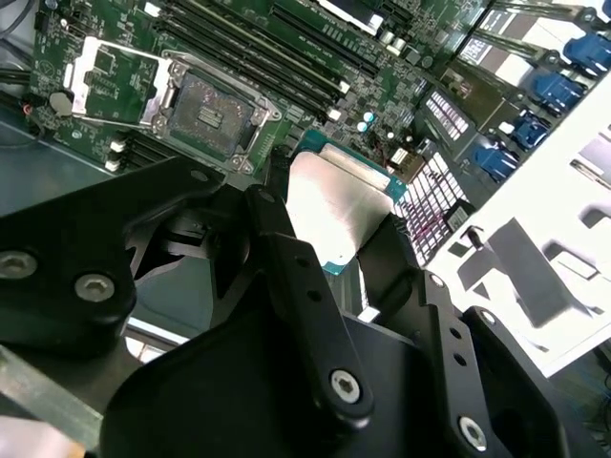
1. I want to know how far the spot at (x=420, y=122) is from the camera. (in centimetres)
approx. 30.1 cm
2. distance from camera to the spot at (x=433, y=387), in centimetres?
approx. 7.5 cm
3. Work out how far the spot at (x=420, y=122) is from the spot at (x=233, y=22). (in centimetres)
approx. 16.1 cm
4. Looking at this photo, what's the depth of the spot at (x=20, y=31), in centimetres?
approx. 30.1 cm
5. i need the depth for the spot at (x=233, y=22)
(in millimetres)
approx. 274 mm
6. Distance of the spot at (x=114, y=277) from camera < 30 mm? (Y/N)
N
